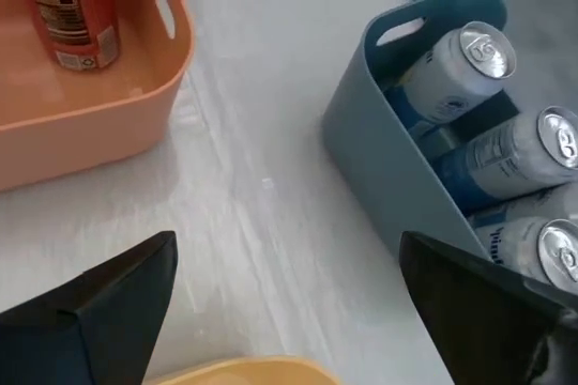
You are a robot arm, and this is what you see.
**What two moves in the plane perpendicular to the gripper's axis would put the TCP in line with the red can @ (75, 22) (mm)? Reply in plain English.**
Move the gripper 153 mm left and 86 mm up.

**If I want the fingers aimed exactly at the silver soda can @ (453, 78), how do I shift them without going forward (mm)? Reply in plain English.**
147 mm right and 45 mm up.

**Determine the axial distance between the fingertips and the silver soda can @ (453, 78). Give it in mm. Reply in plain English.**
Something like 205 mm.

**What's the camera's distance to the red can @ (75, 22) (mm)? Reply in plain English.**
262 mm, roughly.

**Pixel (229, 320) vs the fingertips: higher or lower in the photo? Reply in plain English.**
In the photo, pixel (229, 320) appears lower than the fingertips.

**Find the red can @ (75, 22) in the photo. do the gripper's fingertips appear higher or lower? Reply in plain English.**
In the photo, the gripper's fingertips appear lower than the red can @ (75, 22).

